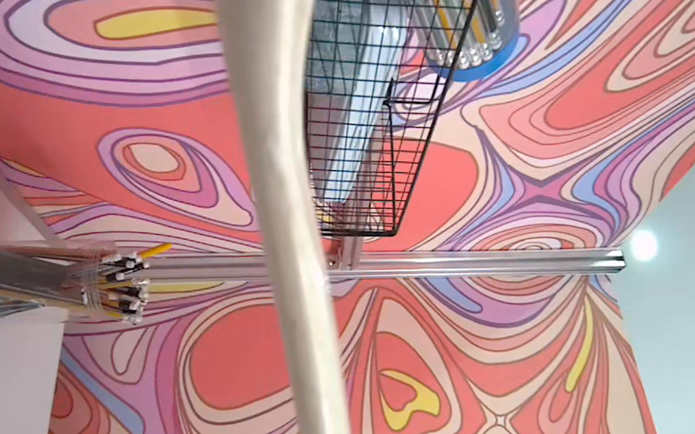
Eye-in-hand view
[INFO] the surface at (265, 192) camera distance: 70 millimeters
[INFO] depth at the surface at (555, 37): 589 millimeters
[INFO] the surface at (46, 386) camera depth: 725 millimeters
